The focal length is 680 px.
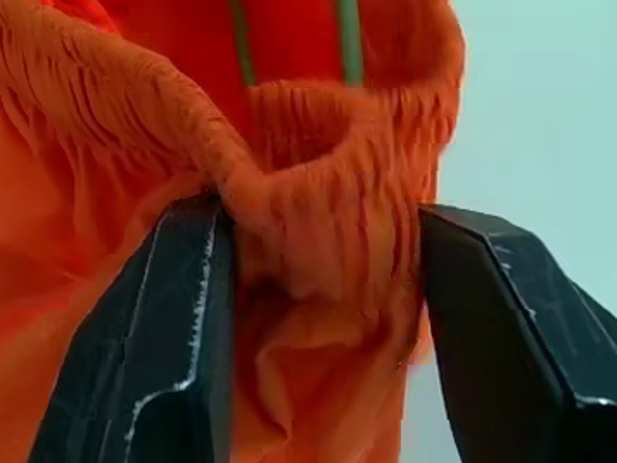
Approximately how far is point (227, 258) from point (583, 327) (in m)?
0.038

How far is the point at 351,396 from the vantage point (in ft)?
0.328

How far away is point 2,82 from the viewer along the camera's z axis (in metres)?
0.117

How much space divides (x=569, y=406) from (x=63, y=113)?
0.279 feet

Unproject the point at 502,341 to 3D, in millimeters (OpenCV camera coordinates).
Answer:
(20, 11, 72)

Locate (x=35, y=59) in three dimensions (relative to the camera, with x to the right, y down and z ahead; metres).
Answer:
(-0.042, -0.026, 0.101)

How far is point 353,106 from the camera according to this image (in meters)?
0.091

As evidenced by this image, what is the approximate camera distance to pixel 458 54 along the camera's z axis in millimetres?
103

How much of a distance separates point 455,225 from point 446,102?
2.5 cm

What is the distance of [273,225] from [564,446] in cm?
3.8

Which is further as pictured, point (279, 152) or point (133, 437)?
point (279, 152)

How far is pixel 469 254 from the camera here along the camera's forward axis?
0.079m

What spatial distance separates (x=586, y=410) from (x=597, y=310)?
12 mm

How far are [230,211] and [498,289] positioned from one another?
3.2cm

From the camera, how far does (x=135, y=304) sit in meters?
0.069

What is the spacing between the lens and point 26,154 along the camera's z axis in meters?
0.128

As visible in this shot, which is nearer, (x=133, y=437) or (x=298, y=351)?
(x=133, y=437)

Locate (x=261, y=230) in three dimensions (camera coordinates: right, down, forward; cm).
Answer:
(-0.6, 0.0, 8.2)

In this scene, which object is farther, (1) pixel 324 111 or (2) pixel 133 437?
(1) pixel 324 111

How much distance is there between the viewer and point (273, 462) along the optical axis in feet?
0.346

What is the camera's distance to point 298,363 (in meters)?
0.098
